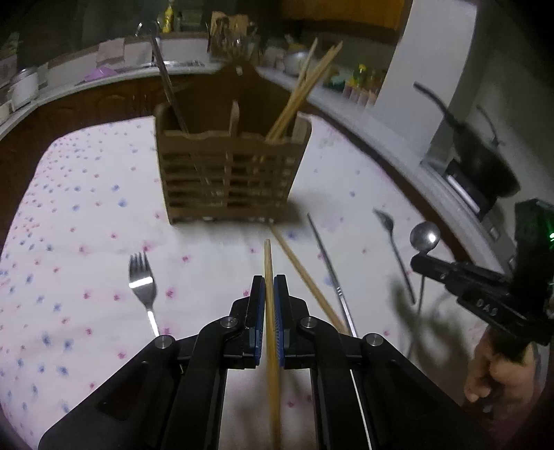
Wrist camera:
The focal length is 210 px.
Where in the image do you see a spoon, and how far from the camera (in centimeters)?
x=424, y=235, 17.2cm
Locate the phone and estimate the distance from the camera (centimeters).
This image doesn't seem to have a phone in it.
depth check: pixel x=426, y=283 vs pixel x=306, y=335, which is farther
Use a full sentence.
Of pixel x=426, y=283 and pixel x=306, y=335, the camera is farther from pixel x=426, y=283.
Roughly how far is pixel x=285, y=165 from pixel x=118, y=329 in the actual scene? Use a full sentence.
The estimated distance from pixel x=118, y=329 to pixel x=285, y=165 is 23.4cm.
